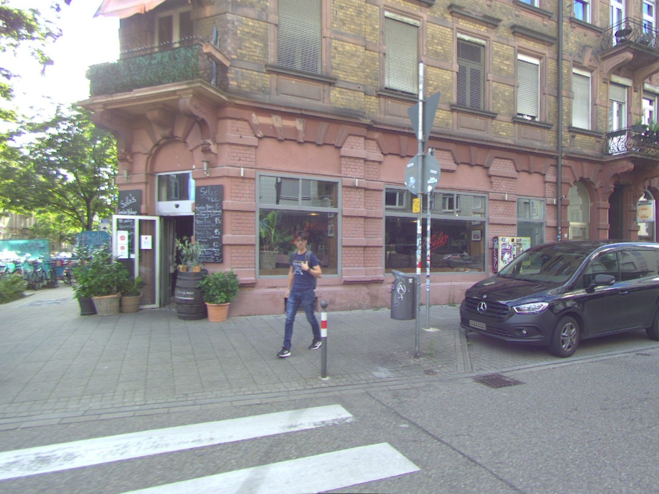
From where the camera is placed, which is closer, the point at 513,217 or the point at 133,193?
the point at 133,193

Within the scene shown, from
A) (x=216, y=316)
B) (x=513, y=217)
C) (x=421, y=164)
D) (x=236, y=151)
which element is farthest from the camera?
(x=513, y=217)

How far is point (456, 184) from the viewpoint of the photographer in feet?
37.3

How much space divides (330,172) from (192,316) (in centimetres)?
439

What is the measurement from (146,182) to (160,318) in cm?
341

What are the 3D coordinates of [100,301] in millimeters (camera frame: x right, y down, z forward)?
(-4763, 1094, 8693)

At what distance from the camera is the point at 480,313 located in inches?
258

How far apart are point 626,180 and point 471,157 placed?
23.6ft

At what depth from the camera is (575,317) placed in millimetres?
6398

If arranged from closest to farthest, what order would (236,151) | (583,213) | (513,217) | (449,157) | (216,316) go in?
(216,316), (236,151), (449,157), (513,217), (583,213)

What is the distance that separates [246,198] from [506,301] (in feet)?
18.4

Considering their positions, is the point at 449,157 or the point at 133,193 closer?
the point at 133,193

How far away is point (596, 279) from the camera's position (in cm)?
644

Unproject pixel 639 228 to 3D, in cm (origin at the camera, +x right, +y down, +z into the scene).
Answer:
(1237, -70, 1563)

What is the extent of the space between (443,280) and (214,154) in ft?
21.9

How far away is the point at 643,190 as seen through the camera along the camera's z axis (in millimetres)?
15441

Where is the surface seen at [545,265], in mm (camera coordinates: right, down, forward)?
(4473, 362, 8179)

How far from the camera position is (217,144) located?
29.1 ft

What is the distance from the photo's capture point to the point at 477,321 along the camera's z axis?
21.5ft

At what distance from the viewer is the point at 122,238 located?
9.33 m

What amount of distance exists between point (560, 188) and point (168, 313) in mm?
12069

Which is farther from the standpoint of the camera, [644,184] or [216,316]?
[644,184]

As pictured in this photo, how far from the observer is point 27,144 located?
31475 mm
